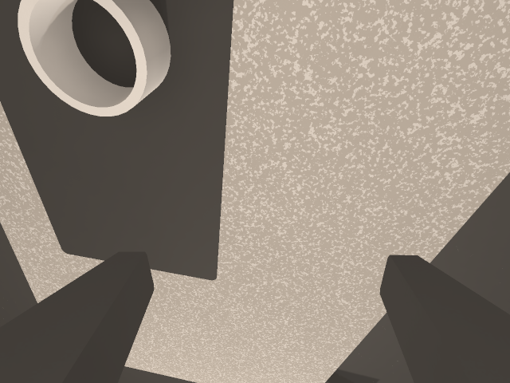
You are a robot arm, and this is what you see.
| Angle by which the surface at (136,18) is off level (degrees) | 90 degrees |
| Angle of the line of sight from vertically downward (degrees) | 38 degrees |
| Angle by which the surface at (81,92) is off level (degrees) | 90 degrees |
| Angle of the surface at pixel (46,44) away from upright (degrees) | 0 degrees |
